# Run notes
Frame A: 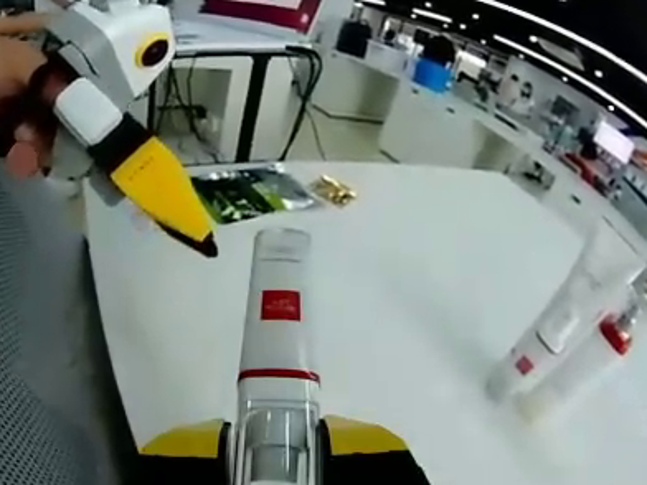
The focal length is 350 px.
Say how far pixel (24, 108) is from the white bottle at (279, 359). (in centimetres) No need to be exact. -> ~18 centimetres.
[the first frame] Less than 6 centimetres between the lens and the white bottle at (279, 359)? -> No.
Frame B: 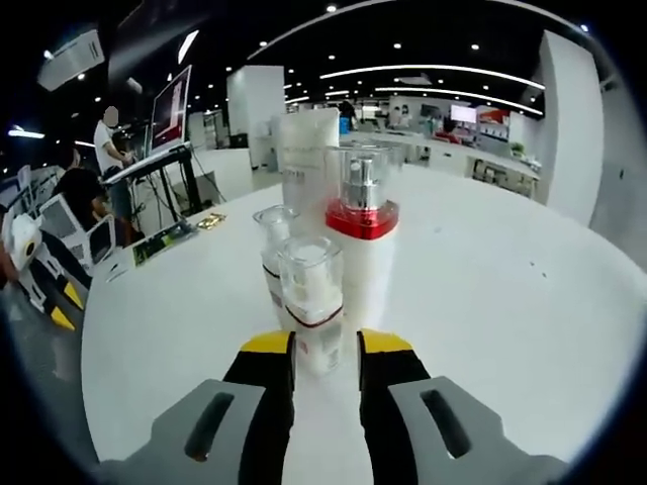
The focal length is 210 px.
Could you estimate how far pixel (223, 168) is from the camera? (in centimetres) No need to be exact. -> ~174 centimetres.
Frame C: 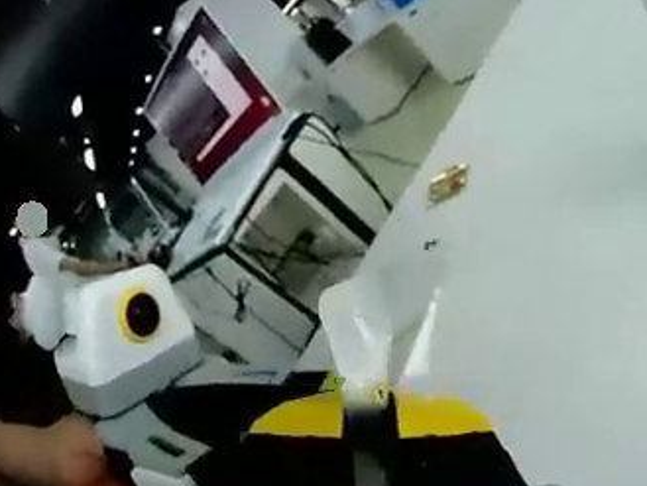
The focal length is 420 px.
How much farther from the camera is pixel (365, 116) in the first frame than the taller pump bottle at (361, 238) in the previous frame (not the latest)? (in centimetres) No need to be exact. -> 360 centimetres.
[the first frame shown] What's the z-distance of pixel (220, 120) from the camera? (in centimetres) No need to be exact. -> ~189 centimetres.
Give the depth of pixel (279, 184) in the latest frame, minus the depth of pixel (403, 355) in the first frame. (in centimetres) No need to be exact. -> 176 centimetres.
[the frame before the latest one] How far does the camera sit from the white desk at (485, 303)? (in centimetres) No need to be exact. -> ~20 centimetres.
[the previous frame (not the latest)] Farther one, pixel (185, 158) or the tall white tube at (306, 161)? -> Pixel (185, 158).
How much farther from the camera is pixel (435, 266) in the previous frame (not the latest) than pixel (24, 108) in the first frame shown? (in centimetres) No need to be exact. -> 15 centimetres.
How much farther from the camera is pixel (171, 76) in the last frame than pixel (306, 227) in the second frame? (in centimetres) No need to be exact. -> 55 centimetres.
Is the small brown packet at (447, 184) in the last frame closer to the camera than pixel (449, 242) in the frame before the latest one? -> No.
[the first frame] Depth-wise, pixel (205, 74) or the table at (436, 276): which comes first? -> The table at (436, 276).
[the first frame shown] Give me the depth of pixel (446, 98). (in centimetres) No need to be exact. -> ~280 centimetres.
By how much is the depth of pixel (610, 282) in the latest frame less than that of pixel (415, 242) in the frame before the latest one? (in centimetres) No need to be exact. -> 10 centimetres.
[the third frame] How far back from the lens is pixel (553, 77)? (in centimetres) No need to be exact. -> ~48 centimetres.
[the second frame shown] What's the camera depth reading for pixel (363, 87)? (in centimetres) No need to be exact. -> ~476 centimetres.
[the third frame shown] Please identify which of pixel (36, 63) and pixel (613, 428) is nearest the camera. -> Pixel (613, 428).
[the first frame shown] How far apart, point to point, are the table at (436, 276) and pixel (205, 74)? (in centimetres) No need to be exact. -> ~197 centimetres.
